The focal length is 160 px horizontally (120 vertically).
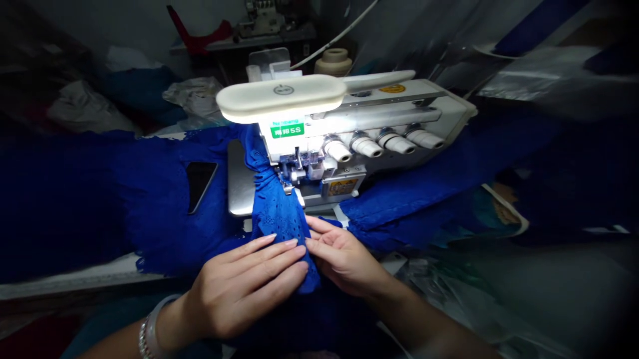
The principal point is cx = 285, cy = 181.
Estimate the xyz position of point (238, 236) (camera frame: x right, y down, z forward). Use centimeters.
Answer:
(-8.9, 13.8, 29.4)

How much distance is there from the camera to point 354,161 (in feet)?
0.760

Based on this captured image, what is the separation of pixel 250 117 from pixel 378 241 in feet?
1.002

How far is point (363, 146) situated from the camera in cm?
16.9

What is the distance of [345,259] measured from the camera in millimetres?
164

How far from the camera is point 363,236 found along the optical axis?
27.1 centimetres

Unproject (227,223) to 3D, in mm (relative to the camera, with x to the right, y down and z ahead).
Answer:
(-114, 111, 306)

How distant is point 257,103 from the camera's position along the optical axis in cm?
8.8

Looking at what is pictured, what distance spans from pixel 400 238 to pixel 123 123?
7.131 feet

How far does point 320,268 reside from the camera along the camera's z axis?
0.649 feet

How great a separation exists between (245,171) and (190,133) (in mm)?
381

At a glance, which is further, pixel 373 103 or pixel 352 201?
pixel 352 201

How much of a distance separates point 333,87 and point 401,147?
0.116 metres

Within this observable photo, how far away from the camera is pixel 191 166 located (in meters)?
0.400

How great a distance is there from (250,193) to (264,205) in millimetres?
37

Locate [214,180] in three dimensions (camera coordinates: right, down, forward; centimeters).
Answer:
(-16.4, -0.1, 35.8)

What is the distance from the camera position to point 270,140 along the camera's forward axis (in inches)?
6.71

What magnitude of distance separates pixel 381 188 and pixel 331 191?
91 millimetres

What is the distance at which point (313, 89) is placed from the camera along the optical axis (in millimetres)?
94
